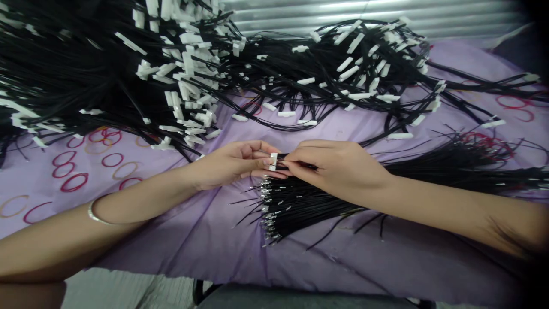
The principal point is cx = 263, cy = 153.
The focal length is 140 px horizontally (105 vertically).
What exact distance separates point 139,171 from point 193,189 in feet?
0.41

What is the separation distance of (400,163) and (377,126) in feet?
0.30

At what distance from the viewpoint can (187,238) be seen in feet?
0.55

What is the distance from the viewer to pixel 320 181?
0.14 m

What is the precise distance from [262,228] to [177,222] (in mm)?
110

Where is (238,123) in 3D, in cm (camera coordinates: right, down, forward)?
(-4.7, -7.5, 25.3)

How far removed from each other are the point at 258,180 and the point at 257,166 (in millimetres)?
44

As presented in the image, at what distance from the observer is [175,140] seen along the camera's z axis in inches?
9.47

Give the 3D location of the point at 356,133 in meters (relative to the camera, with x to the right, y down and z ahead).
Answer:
(0.155, -0.045, 0.225)

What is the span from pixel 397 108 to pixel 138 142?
481 millimetres

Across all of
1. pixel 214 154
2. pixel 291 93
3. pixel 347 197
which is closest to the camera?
pixel 347 197

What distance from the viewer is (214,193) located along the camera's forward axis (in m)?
0.19

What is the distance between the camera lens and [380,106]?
0.24 meters

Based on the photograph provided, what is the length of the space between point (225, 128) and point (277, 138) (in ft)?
0.32

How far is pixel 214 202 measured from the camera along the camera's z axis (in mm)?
188

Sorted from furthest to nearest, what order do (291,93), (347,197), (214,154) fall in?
(291,93), (214,154), (347,197)

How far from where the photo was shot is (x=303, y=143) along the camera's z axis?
15.0 centimetres

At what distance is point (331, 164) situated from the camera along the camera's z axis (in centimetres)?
11.6

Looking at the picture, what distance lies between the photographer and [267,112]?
264 millimetres

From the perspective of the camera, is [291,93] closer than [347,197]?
No

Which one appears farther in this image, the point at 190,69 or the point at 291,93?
the point at 291,93

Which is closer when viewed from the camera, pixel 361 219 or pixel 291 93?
pixel 361 219

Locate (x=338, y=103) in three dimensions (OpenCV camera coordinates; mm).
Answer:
(142, -126, 255)
